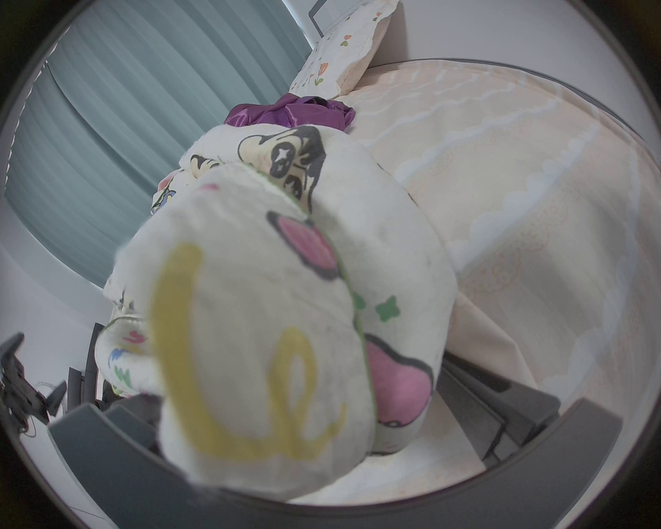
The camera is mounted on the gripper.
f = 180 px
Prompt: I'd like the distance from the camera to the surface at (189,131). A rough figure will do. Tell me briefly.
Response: I'd say 86 cm.

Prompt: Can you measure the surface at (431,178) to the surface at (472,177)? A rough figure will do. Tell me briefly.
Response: approx 3 cm

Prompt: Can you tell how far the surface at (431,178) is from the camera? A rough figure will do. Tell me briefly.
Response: It's roughly 11 cm from the lens.

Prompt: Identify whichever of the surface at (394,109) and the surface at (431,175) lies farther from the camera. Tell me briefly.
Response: The farther one is the surface at (394,109).

